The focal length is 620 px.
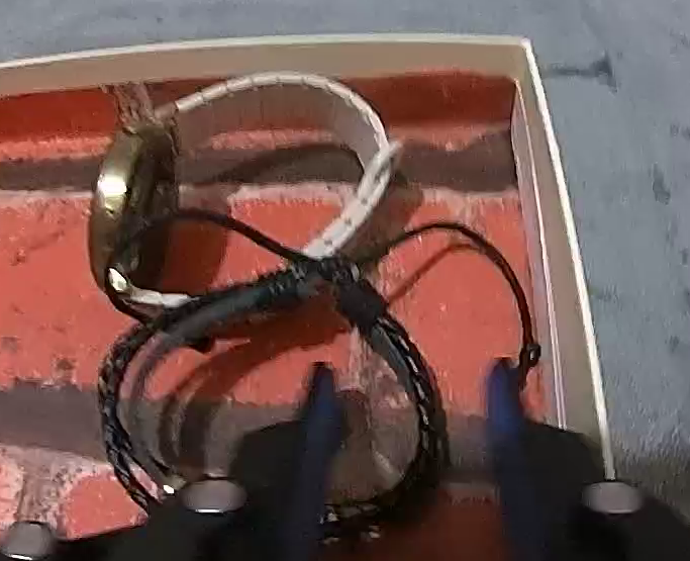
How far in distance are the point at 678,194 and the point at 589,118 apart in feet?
0.127

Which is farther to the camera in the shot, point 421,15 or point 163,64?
point 421,15

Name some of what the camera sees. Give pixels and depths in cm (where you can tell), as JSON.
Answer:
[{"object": "white strap", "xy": [377, 187], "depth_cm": 14.7}, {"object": "black braided bracelet", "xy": [402, 363]}]

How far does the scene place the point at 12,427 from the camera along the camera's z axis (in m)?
0.144

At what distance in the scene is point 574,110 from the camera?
0.186m

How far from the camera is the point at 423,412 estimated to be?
13.2 centimetres

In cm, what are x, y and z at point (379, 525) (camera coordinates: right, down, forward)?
(0.6, 5.2, 12.6)

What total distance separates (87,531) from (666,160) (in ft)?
0.626

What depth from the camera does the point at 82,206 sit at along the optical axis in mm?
182

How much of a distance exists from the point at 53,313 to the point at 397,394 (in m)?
0.097

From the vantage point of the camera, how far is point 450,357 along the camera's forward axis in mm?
145

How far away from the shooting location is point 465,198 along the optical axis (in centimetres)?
16.9

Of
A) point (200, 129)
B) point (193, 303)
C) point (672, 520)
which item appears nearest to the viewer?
point (672, 520)

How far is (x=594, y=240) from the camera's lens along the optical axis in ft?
0.528

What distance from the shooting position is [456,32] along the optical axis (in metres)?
0.210

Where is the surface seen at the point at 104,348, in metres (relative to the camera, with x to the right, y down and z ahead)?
(-0.063, 0.018, 0.155)

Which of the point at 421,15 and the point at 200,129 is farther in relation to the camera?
the point at 421,15

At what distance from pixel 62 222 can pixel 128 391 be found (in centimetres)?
6.4
